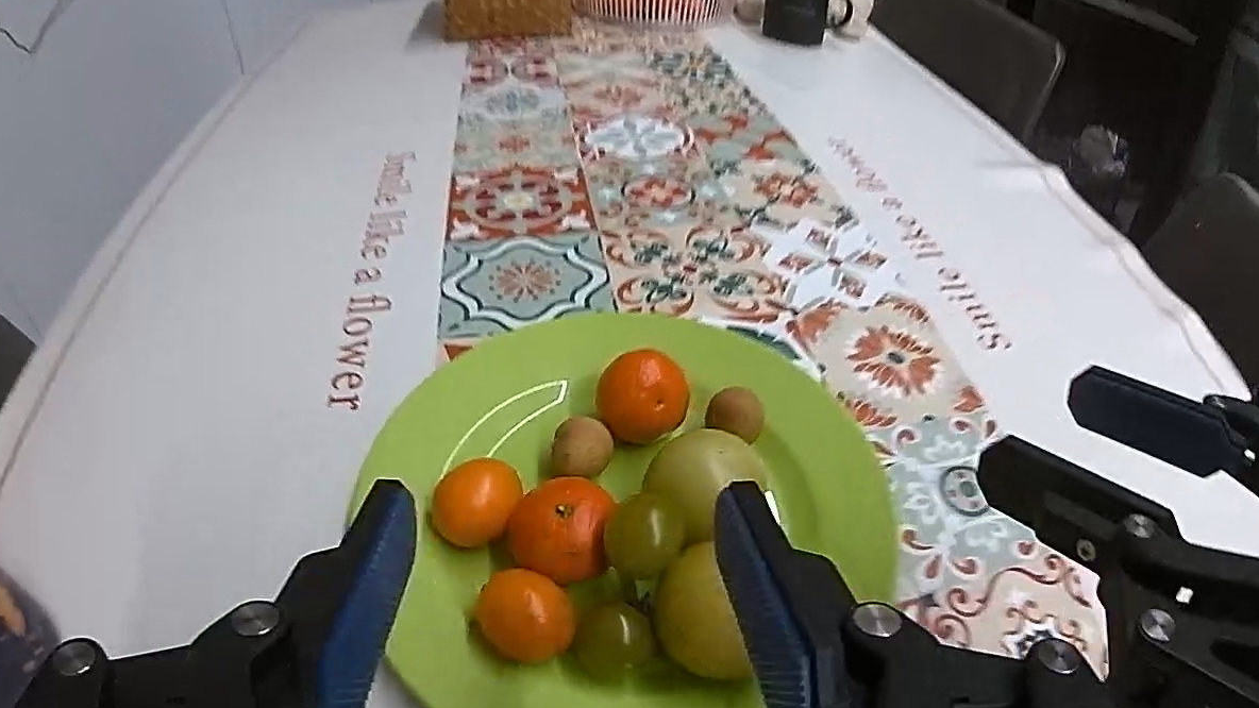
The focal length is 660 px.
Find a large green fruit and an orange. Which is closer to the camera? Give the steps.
Large green fruit: at (692, 467), depth ≈ 22.8 cm
Orange: at (645, 390), depth ≈ 26.6 cm
Comparison: 22.8 < 26.6
Answer: large green fruit
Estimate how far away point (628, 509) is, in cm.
21.3
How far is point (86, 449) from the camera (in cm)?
28.5
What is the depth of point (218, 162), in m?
0.526
